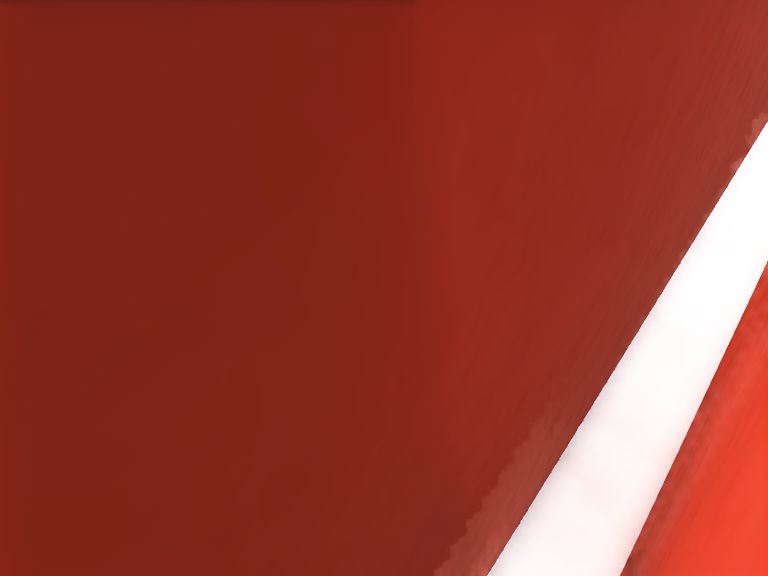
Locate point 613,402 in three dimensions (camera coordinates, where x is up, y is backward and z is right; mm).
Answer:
(-224, -1346, 449)

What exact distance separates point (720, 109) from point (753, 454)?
0.86 meters

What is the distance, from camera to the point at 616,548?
1125mm

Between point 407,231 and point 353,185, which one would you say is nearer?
point 353,185

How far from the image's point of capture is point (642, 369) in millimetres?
1411

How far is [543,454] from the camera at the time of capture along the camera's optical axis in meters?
1.03

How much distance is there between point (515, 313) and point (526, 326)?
55 mm

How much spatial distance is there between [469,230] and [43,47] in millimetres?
261

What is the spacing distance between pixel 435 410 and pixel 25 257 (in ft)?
1.12

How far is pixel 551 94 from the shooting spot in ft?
1.27

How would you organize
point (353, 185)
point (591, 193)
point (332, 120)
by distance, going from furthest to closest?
point (591, 193) → point (353, 185) → point (332, 120)

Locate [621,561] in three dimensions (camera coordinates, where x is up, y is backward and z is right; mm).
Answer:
(-441, -1109, 383)

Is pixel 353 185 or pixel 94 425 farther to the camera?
pixel 353 185

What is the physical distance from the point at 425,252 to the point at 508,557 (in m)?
0.92

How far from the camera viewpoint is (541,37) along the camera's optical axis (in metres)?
0.34

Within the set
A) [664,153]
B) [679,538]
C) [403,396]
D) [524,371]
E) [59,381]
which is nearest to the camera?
[59,381]

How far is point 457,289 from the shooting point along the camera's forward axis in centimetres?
39.3

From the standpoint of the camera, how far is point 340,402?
1.058ft

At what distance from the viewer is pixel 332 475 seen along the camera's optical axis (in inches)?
13.90

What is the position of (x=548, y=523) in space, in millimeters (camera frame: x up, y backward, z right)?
(-395, -1154, 276)

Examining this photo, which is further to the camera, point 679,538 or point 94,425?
point 679,538

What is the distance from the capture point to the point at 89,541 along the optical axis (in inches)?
8.24

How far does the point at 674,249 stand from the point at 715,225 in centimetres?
48.3
